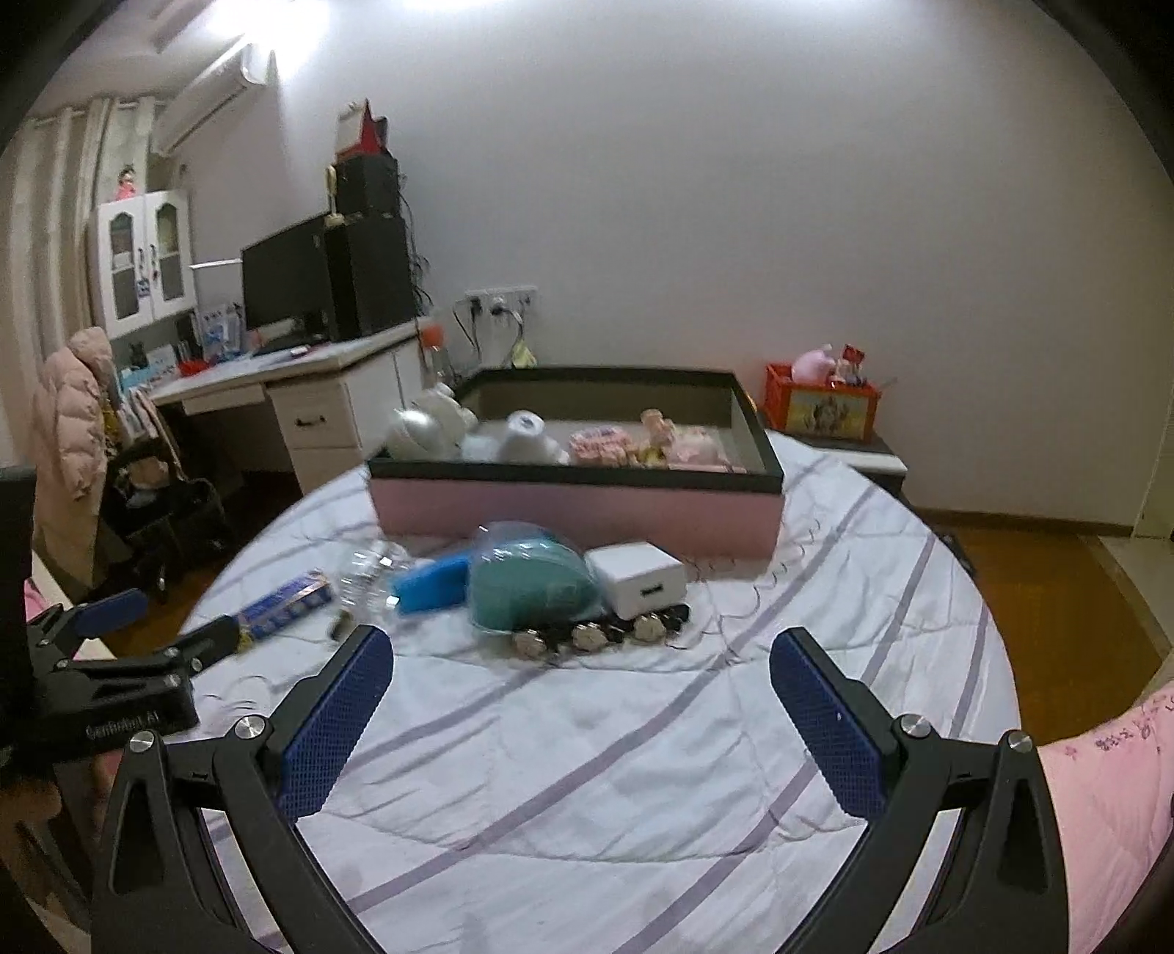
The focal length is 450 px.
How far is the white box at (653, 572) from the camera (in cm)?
22.8
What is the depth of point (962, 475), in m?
1.29
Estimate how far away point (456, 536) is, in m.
0.31
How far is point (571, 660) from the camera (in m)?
0.21
